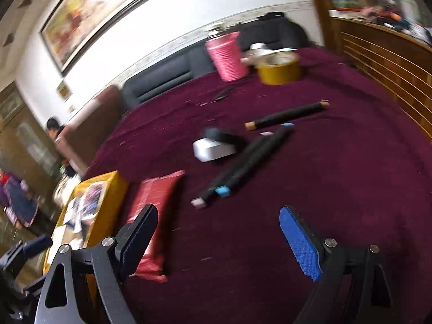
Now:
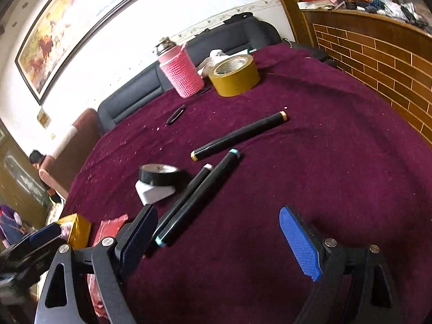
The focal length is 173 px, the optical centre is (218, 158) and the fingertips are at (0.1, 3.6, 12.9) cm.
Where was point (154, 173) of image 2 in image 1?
[220, 132]
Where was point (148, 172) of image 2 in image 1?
[215, 130]
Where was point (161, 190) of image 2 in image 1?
[226, 147]
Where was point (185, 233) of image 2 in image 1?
[245, 187]
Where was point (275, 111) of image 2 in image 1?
[319, 100]
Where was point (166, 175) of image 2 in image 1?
[229, 136]
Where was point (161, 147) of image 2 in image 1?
[210, 119]
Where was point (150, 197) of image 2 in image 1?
[215, 152]
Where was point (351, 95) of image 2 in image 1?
[377, 99]
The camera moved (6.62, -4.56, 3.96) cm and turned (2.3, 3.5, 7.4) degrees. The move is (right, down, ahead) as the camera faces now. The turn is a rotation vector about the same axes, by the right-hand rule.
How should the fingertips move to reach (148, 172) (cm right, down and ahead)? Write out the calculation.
In image 1: (215, 130)
Lens distortion: too large to triangulate
Depth ≈ 20.9 cm
Right of the camera ≈ -9.0 cm
Down from the camera ≈ 1.7 cm
From the fingertips = (right, down, depth) - fingertips = (-9.0, 1.7, 20.9) - (0.1, 3.6, 12.9) = (-9.1, -1.9, 8.0) cm
Is that point where the fingertips would close? no
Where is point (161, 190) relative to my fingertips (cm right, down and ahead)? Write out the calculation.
In image 1: (226, 147)
Lens distortion: small
Corrected for the turn = (226, 147) rotated by (-2.3, -3.5, -7.4) degrees = (214, 154)
Disparity in x = 214 - 161 = 53 px
Pixels from centre = 214 - 218 = -4 px
Depth = (focal length * move right - pixels from centre * move ahead) / disparity = (173 * 6.62 - (-4) * 3.96) / 53 = (1145.26 - (-15.84)) / 53 = 1161.1 / 53 = 21.9 cm
Right of the camera ≈ -7.6 cm
Down from the camera ≈ 4.3 cm
From the fingertips = (right, down, depth) - fingertips = (-7.6, 4.3, 21.9) - (0.1, 3.6, 12.9) = (-7.7, 0.7, 9.0) cm
Is that point where the fingertips would close? no
